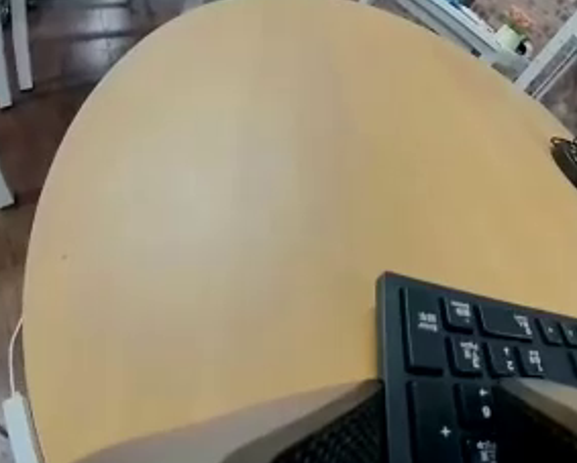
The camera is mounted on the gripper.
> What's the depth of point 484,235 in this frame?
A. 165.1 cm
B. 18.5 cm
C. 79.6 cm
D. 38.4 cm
B. 18.5 cm
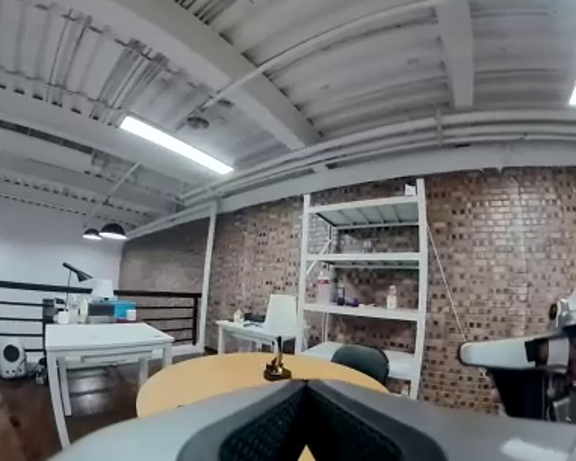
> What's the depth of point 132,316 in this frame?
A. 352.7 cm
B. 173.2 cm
B. 173.2 cm
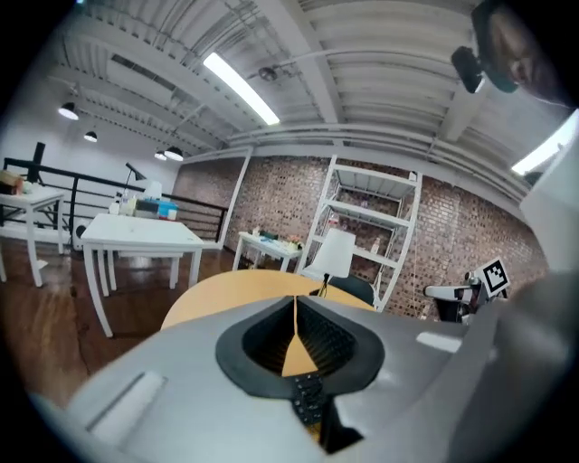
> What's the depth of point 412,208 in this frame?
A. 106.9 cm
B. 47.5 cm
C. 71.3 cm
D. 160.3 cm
A. 106.9 cm
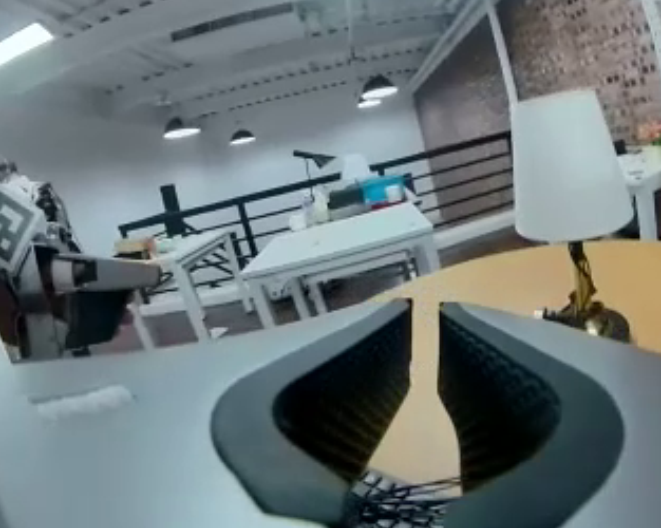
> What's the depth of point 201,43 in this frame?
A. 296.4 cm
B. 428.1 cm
A. 296.4 cm
